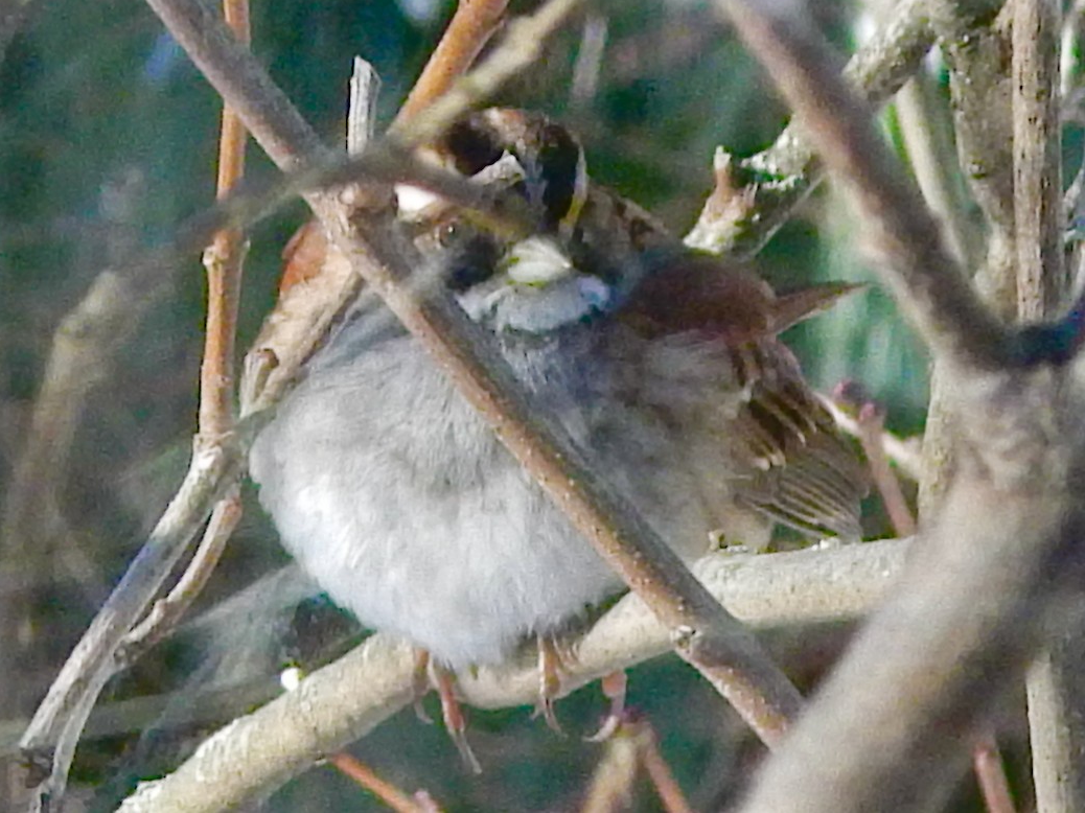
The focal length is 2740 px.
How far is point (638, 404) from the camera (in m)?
0.453
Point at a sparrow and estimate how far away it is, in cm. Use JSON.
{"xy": [596, 379], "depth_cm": 45.1}
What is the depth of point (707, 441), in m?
0.459
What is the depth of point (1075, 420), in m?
0.237
